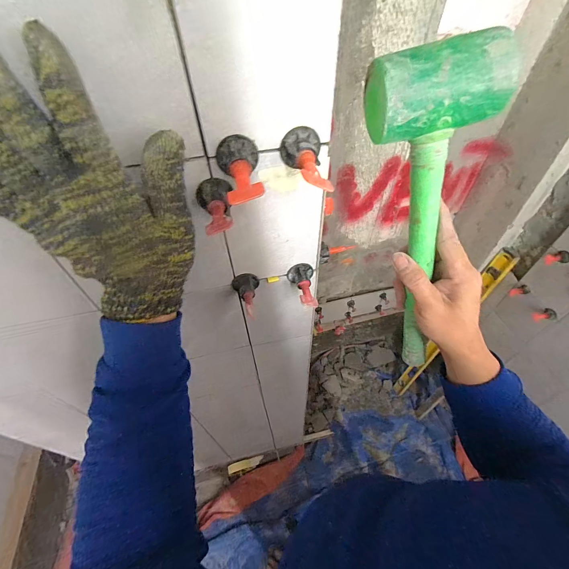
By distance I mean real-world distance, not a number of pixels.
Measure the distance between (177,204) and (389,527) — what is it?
5.502ft

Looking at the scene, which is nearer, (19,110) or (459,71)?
(19,110)

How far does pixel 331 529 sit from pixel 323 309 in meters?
0.97

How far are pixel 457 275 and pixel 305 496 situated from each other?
142.6cm

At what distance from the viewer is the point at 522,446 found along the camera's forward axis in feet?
1.13

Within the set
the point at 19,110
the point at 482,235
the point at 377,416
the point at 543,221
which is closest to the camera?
the point at 19,110

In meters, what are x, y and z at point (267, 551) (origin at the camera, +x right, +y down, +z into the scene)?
(-0.072, 1.092, 1.191)

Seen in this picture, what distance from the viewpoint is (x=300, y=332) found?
0.45 m

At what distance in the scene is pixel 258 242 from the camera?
0.30 meters

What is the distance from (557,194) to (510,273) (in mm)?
275

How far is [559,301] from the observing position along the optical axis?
0.81 m

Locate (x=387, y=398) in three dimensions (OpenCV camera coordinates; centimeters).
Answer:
(55.4, 61.3, 157.0)

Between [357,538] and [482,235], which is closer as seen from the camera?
[482,235]

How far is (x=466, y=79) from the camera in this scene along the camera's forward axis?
198 millimetres

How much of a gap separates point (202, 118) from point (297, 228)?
133 millimetres

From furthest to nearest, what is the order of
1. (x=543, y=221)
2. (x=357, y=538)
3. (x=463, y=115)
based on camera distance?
1. (x=357, y=538)
2. (x=543, y=221)
3. (x=463, y=115)

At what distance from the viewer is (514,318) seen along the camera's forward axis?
96.0cm

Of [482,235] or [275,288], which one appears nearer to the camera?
[275,288]

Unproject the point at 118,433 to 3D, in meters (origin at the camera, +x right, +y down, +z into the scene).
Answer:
(-0.146, 0.132, 0.256)

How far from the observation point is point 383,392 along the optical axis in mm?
1581

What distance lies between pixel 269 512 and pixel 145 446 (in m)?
1.30

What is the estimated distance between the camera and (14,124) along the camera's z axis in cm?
16.0

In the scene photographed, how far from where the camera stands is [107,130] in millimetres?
194
